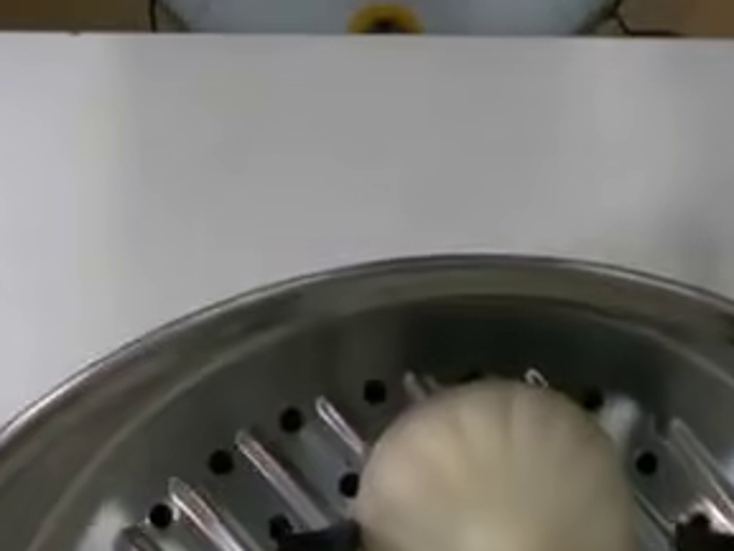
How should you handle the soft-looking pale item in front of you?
Grip it gently and evenly so that it doesn't get squashed or torn.
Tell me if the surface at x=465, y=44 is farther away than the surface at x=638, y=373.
yep
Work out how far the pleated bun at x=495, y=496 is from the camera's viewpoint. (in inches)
8.9
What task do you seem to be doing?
Placing or picking up food in a steamer
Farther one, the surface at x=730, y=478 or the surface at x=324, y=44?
surface at x=324, y=44
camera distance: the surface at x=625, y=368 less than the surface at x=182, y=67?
yep
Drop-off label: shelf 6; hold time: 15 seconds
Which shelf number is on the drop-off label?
Shelf 6
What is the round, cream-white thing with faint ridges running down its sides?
It looks like a pleated steamed bun.
